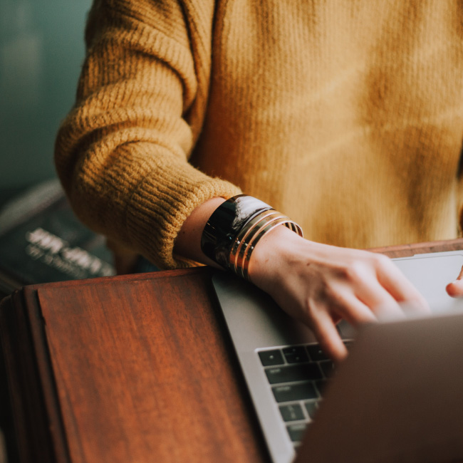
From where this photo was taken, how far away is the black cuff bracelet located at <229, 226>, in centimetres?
About 57.1 centimetres

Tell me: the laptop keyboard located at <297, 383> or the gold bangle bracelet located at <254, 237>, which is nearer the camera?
The laptop keyboard

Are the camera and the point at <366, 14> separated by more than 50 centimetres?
Yes

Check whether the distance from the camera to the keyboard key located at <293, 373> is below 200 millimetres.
No

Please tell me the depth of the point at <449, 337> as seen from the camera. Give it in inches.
About 15.5 inches

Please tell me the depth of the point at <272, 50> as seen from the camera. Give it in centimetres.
About 72.7 centimetres

